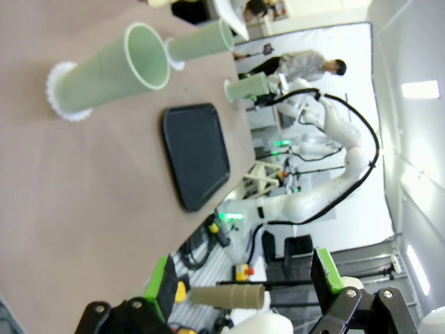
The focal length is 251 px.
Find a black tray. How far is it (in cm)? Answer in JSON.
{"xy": [196, 154], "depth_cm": 70.0}
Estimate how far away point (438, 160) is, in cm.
208.6
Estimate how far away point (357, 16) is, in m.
3.16
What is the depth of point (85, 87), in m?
0.27
